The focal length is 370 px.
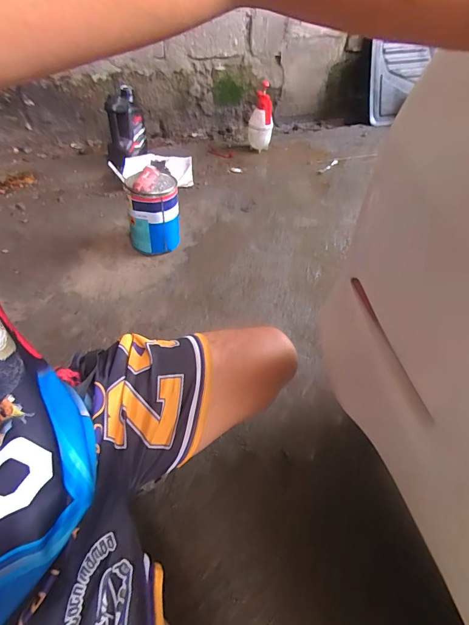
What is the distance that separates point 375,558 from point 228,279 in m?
0.782

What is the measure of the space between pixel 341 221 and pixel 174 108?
1.084m

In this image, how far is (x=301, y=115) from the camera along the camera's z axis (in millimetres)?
2099

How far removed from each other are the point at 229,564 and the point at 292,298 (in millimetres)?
692

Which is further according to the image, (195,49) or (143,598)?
(195,49)

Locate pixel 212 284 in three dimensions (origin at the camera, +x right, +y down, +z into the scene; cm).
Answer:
(-6.7, -8.4, 112.2)

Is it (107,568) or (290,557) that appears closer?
(107,568)

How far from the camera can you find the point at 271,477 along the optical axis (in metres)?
0.729

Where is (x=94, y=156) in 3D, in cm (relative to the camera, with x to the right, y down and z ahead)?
(-63.2, -70.3, 167.1)

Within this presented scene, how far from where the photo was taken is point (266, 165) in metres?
1.693

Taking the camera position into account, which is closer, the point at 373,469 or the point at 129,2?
the point at 129,2

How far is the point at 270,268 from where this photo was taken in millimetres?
1212

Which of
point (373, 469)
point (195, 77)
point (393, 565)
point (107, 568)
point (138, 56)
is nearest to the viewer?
point (107, 568)

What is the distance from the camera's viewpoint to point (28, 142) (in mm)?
1682

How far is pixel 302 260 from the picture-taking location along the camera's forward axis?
4.039 ft

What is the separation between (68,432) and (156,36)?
350mm

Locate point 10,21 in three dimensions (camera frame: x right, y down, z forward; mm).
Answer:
(-105, -136, 173)

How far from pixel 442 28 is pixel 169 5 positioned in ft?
0.424

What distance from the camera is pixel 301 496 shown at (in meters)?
0.694

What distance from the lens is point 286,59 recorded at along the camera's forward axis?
1925 mm

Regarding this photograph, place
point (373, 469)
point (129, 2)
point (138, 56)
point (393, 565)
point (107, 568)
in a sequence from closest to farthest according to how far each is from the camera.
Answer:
point (129, 2) → point (107, 568) → point (393, 565) → point (373, 469) → point (138, 56)

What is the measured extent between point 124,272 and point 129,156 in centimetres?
66.6

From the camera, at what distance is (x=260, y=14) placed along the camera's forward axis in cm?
169.5
